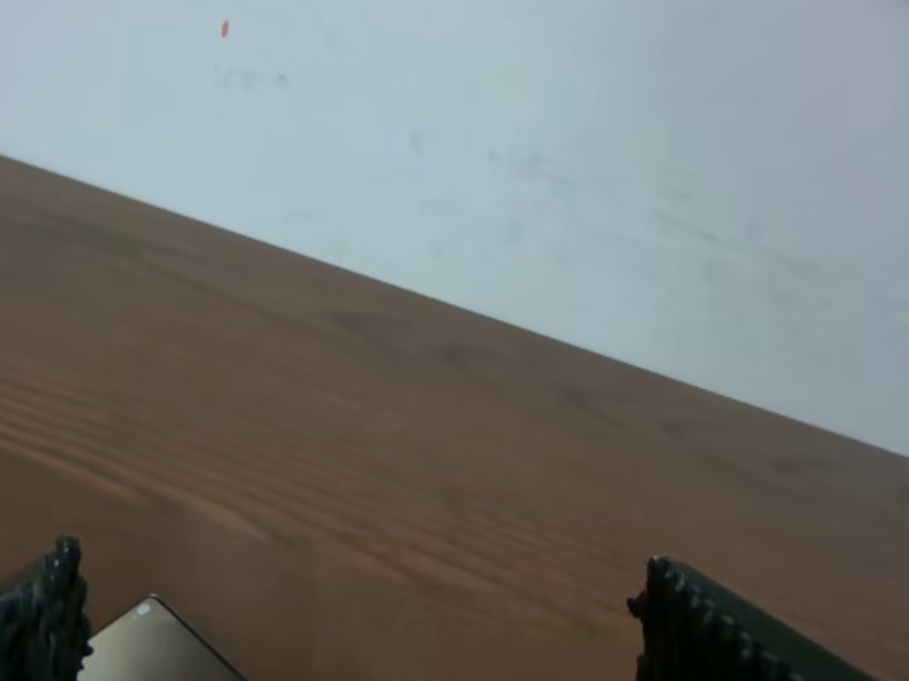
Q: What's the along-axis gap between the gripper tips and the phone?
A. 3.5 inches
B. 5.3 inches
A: A.
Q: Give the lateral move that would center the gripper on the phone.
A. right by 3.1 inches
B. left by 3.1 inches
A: B.
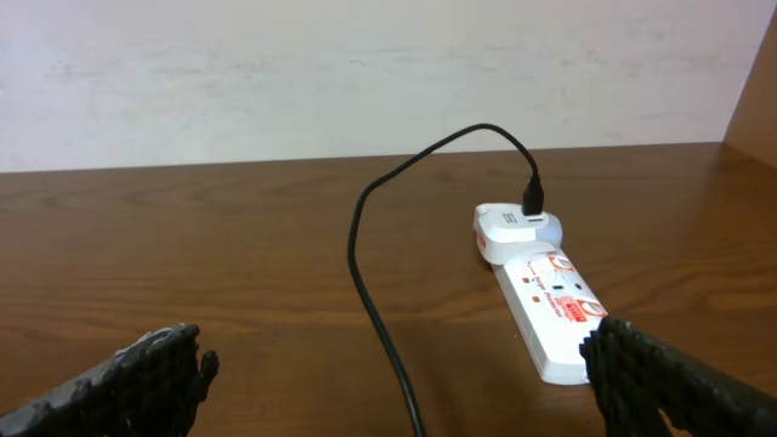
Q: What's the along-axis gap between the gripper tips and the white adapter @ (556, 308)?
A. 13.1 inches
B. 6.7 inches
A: B.
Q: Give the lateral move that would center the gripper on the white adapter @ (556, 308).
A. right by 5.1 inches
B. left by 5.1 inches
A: A.
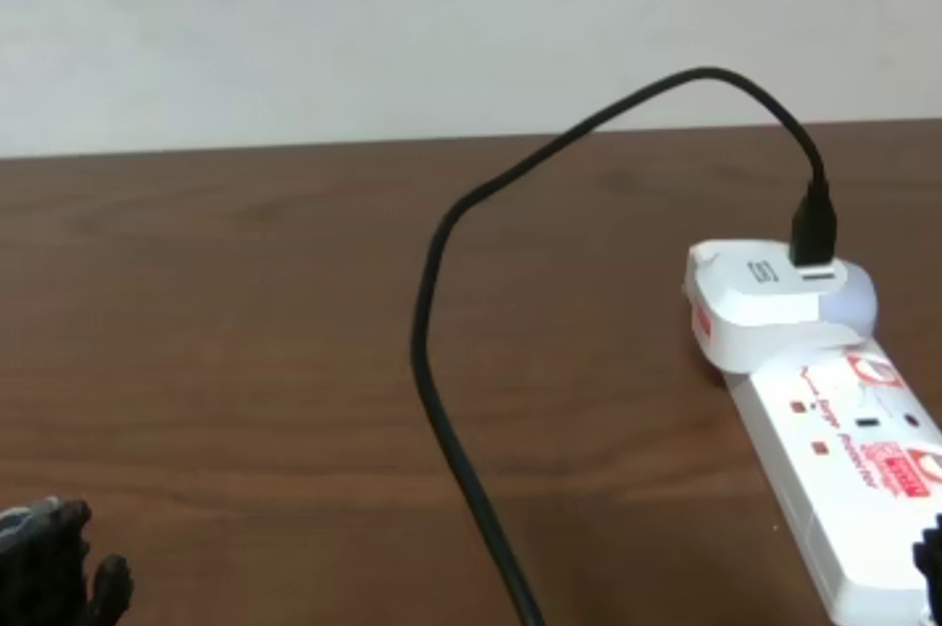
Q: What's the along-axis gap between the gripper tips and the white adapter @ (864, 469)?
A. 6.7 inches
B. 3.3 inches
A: A.
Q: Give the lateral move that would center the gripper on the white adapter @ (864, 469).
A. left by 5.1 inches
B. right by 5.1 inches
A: B.
